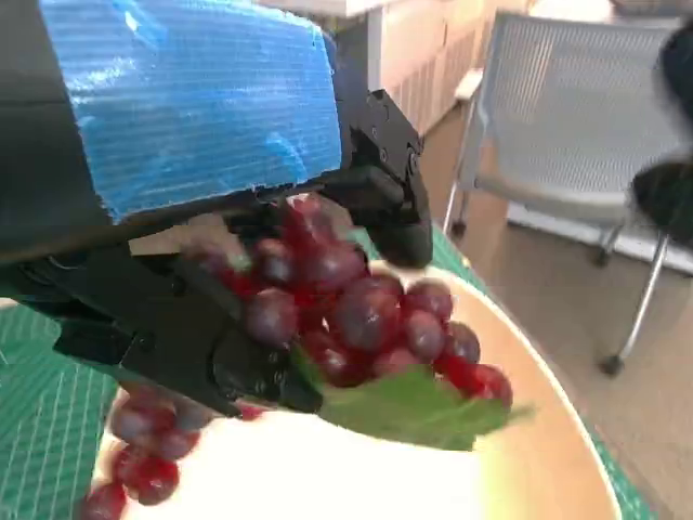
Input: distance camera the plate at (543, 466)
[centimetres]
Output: 22.8cm.
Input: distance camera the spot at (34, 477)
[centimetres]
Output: 24.7cm.
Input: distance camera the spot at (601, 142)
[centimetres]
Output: 88.9cm.
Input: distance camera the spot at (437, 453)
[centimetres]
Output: 25.5cm.
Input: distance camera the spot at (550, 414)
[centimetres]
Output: 22.9cm.
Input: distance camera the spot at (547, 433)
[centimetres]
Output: 22.9cm.
